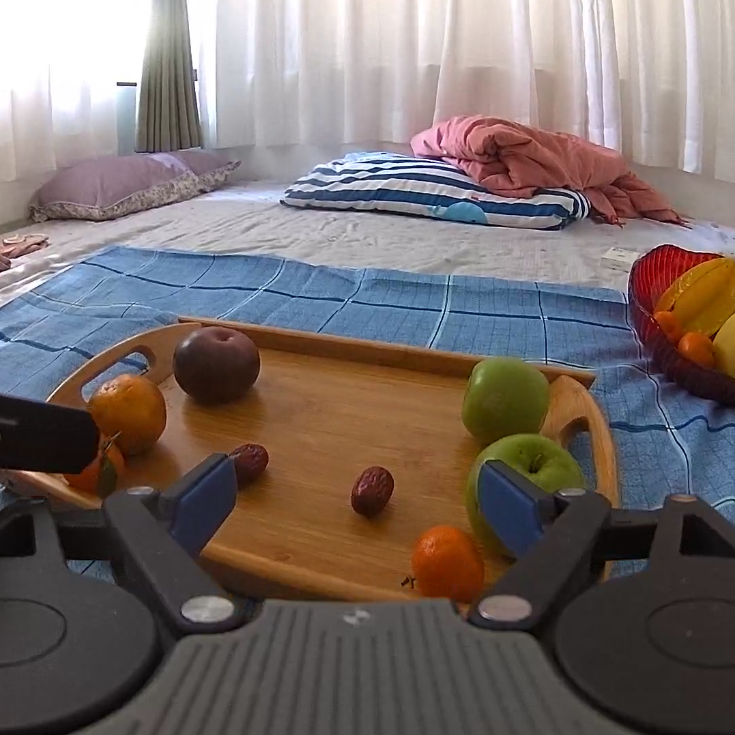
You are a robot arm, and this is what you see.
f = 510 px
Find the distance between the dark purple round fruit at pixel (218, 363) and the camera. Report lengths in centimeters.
35.9 centimeters
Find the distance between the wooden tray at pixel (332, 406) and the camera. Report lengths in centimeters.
37.4 centimeters
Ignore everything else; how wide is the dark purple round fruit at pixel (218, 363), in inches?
2.6 inches
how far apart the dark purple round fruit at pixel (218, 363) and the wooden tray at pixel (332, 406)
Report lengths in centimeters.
8.9 centimeters
